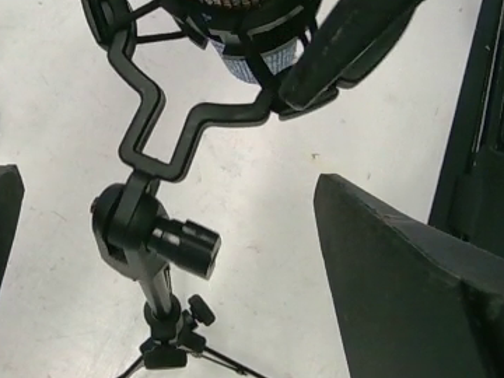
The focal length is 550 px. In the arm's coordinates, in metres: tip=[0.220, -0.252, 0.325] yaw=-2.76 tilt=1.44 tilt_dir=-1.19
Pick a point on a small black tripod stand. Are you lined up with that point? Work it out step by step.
Small black tripod stand: pixel (137, 238)
Where the gripper would land if lowered straight down: (193, 359)
Offset right in the image ~ -0.008 m
Offset up in the image ~ -0.014 m, ignoring height (the point only appears above the landing spot because of the viewpoint)
Image right, in the arm's axes = (cos(yaw), sin(yaw)) = (cos(-2.76), sin(-2.76)) = (-0.928, -0.372)
Image up, in the arm's axes = (-sin(yaw), cos(yaw)) = (0.372, -0.928)
Move = offset right * image right + offset up * image up = -0.008 * (-0.928, -0.372) + (-0.014) * (0.372, -0.928) = (0.002, 0.016) m
Target = tip + move = (0.220, -0.252) + (0.002, 0.016) = (0.222, -0.236) m
Distance to move = sqrt(0.002**2 + 0.016**2) = 0.016 m
Lined up (within 0.02 m)? 0.016 < 0.02, so yes
